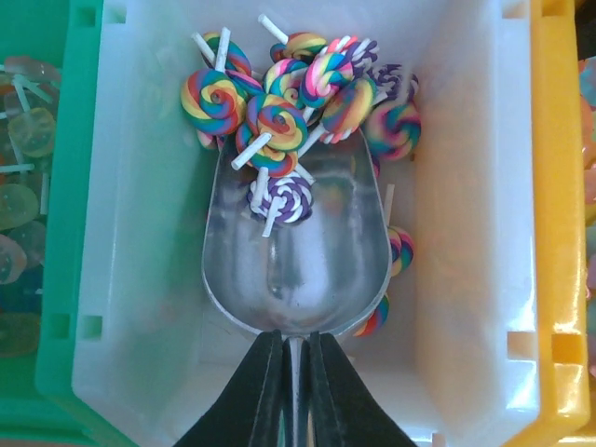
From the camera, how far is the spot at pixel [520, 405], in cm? 9cm
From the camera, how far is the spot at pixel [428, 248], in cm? 15cm
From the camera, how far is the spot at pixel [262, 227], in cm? 13cm
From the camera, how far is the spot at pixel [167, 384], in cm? 13cm
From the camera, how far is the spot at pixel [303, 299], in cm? 12cm
